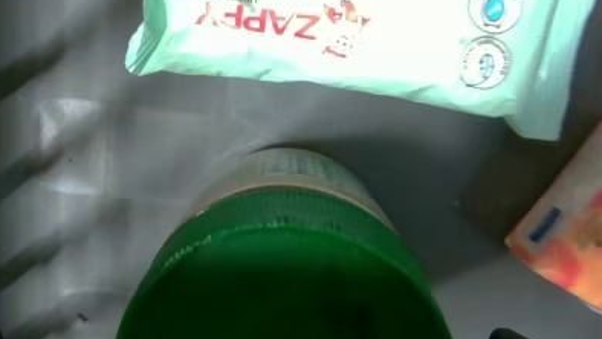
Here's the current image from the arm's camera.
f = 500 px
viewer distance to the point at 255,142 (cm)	17
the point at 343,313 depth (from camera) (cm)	9
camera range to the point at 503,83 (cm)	15
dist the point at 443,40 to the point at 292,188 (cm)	7
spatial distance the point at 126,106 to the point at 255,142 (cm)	5
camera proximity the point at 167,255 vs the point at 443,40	point at 167,255
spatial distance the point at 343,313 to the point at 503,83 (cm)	9
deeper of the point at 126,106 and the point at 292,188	point at 126,106
